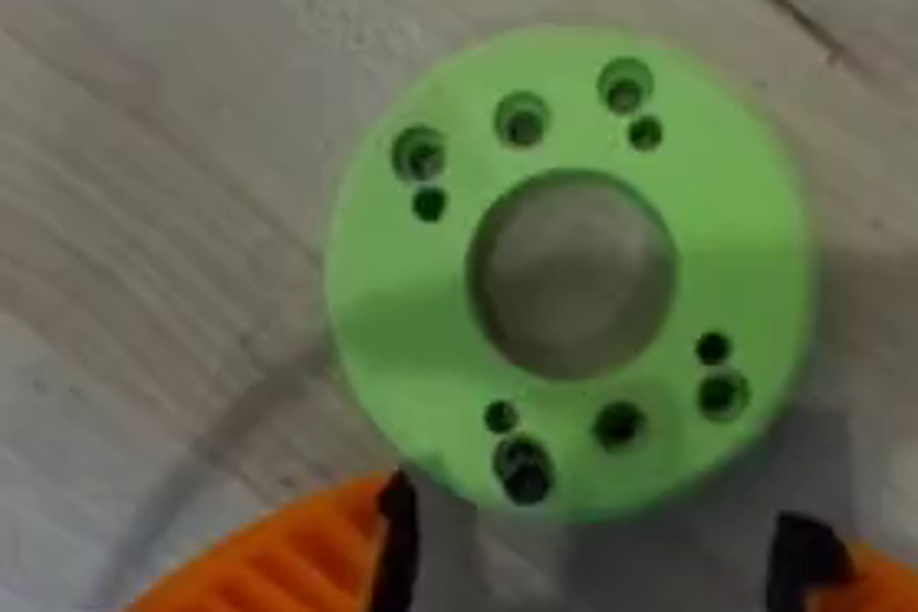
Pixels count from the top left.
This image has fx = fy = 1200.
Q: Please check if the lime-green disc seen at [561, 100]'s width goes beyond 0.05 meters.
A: yes
